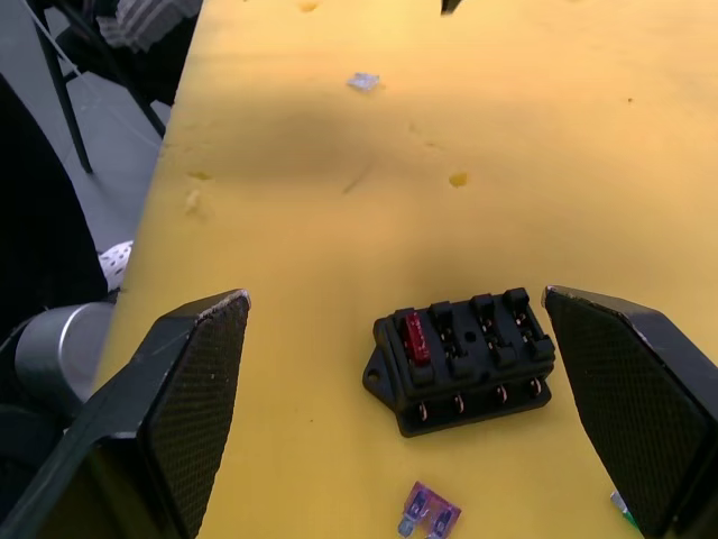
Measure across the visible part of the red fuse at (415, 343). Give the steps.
Actual size: about 2.0 cm
Edges: (407, 315), (422, 365)
Size in the image = sqrt((422 - 407)^2 + (365 - 315)^2) = 52 px
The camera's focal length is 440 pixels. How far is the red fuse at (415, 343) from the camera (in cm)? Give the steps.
Distance = focal length * actual size / size in the image = 440 * 2.0 / 52 = 16.9 cm
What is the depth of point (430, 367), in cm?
15.8
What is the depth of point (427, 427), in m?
0.167
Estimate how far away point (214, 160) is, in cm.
26.2
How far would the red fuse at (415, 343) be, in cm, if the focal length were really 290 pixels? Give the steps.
Distance = focal length * actual size / size in the image = 290 * 2.0 / 52 = 11.2 cm
